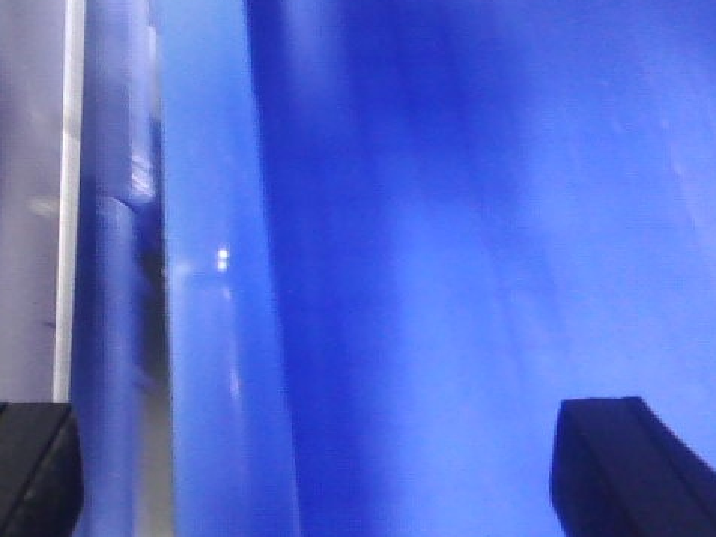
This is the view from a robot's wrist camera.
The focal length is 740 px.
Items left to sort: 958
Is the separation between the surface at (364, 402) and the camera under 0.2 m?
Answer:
No
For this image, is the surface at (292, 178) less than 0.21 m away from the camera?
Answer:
No
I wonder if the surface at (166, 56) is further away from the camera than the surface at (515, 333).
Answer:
No
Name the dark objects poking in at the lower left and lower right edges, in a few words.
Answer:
gripper fingers
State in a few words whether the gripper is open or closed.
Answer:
The gripper is open.
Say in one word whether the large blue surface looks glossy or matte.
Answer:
Glossy
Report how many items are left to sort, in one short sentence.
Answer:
There are 958 items left to sort.
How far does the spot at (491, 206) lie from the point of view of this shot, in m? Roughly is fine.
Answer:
0.29 m
